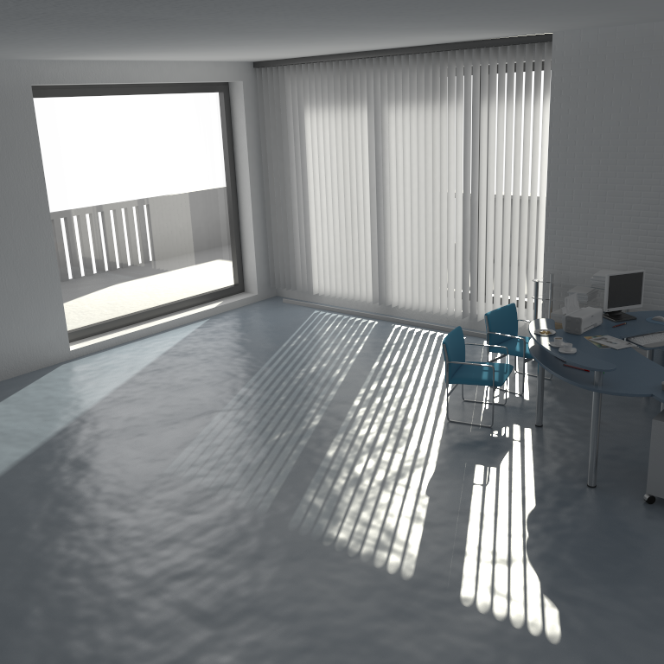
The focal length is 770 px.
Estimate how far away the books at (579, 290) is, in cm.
760.8
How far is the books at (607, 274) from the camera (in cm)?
740.1
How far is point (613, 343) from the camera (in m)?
5.978
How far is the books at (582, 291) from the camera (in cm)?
761.2
